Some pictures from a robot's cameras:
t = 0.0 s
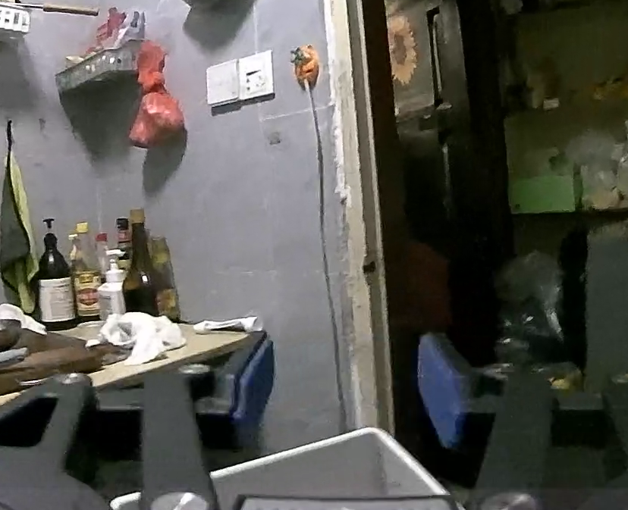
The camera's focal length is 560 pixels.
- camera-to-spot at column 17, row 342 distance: 0.959m.
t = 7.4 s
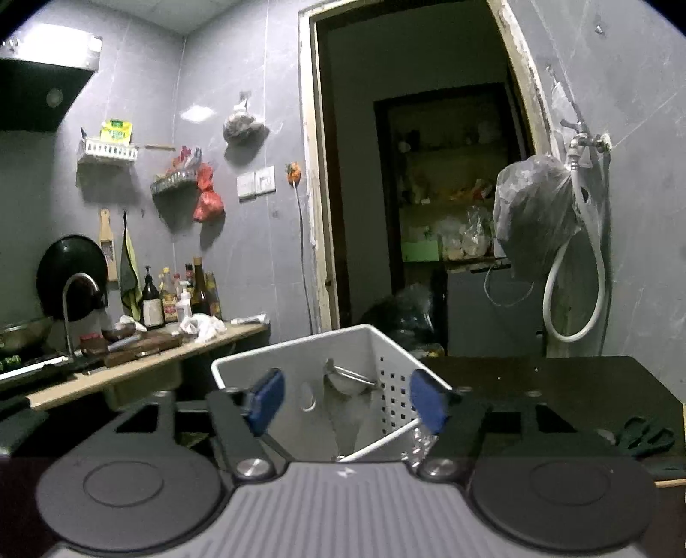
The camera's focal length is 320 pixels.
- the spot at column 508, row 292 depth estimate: 1.132m.
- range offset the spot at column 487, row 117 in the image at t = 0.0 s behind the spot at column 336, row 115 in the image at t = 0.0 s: 0.971m.
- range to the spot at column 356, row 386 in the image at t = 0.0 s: 1.078m.
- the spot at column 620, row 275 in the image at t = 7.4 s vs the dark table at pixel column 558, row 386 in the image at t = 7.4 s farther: The spot at column 620, row 275 in the image at t = 7.4 s.
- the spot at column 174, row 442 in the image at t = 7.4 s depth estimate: 0.061m.
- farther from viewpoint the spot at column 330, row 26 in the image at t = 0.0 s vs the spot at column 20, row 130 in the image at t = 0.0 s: The spot at column 20, row 130 in the image at t = 0.0 s.
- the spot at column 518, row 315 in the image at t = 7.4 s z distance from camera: 1.113m.
